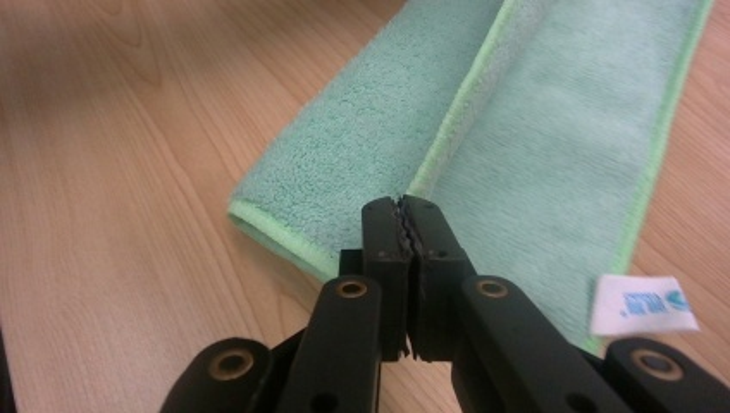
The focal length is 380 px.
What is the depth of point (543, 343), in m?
0.056
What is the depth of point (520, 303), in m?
0.066
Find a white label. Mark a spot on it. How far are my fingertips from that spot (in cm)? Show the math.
Where the fingertips would meet: at (394, 228), depth ≈ 11.2 cm
White label: at (643, 305), depth ≈ 14.0 cm
Forward = object depth - fingertip depth = 14.0 - 11.2 = 2.8 cm
Right of the fingertips ≈ 9.7 cm
Down from the fingertips ≈ 3.1 cm
Total distance = √(forward² + right² + down²) = √(2.8² + 9.7² + 3.1²) = 10.6 cm
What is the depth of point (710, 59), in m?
0.197
